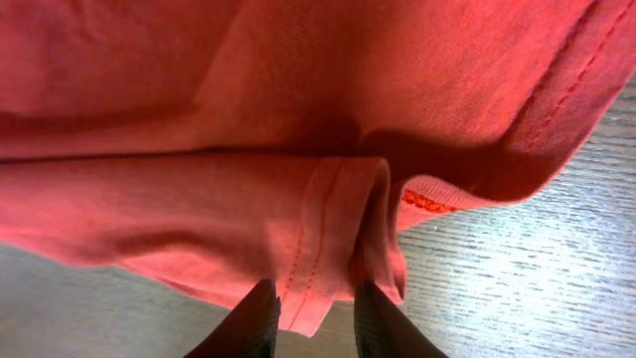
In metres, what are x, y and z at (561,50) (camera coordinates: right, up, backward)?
(0.057, 0.030, -0.074)

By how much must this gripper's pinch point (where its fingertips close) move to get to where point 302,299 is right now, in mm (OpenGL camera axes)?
(-4, -5, -11)

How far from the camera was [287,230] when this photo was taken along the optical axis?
93mm

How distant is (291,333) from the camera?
13.4cm

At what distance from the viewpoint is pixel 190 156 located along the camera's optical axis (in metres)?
0.099

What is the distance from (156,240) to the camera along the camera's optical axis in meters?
0.109

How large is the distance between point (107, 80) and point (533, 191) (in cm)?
12.7

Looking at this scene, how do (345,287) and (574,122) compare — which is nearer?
(574,122)

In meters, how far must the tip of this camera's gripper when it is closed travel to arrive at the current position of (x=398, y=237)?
0.034

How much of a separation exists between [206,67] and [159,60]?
0.052 ft

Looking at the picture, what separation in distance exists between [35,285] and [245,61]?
170 millimetres

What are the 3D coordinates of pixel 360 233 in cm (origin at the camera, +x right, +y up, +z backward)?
(1.2, -1.5, -8.9)

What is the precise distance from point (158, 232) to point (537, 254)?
0.121 m

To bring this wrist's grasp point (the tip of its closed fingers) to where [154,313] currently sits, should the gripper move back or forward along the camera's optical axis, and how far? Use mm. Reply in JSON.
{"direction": "forward", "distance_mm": 56}

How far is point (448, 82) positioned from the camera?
82 millimetres

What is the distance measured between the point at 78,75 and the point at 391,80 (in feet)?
0.325

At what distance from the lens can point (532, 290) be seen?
10.3 cm

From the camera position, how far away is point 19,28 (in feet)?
0.336

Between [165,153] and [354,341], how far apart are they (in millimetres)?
100

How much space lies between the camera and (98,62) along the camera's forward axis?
0.330ft

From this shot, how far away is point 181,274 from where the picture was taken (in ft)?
0.385

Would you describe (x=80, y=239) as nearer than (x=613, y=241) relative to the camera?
No

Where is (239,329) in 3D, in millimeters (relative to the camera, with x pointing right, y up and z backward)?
(-15, -30, -64)

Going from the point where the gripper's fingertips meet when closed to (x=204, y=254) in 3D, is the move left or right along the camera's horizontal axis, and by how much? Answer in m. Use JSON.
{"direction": "left", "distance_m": 0.037}
